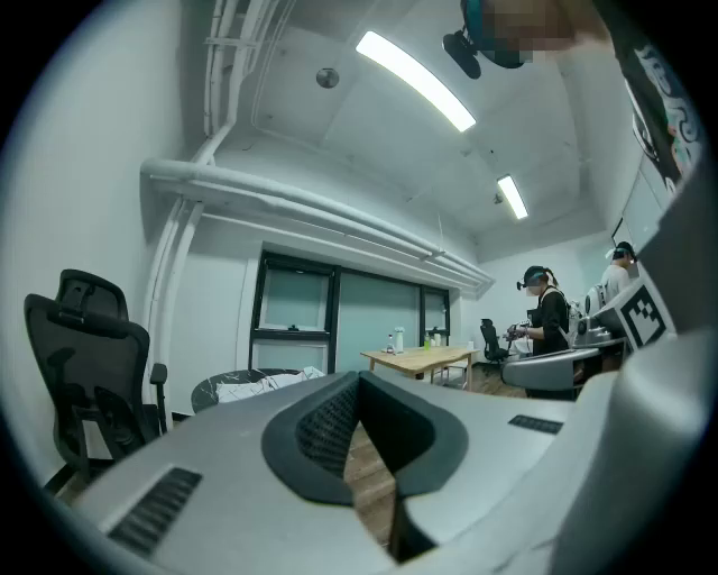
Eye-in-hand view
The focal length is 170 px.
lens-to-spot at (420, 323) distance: 2.78 m
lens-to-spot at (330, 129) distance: 1.57 m
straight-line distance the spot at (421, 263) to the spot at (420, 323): 1.05 m
